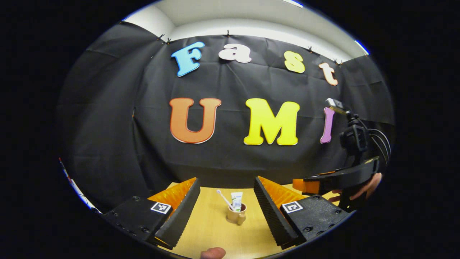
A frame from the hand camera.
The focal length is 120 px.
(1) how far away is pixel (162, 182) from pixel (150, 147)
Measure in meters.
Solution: 0.320 meters
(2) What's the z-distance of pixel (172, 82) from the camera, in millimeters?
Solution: 659 millimeters
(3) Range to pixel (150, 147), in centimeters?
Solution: 63.1 centimeters
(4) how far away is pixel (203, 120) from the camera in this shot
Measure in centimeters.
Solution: 66.6 centimeters
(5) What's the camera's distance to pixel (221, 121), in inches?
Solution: 25.9 inches
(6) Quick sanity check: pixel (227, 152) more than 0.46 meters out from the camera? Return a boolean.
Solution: true
